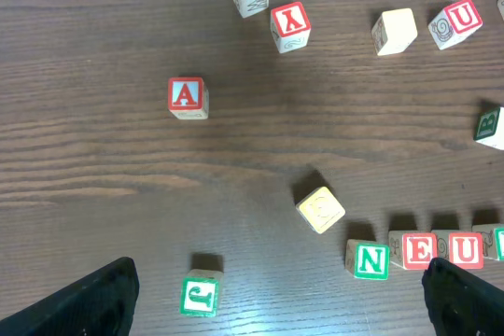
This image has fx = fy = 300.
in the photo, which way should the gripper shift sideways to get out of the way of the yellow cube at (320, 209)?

left

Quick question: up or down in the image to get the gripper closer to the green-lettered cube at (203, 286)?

down

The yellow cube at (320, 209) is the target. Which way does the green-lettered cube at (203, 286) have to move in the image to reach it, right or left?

right

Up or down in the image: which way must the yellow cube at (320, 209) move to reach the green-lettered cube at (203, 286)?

down

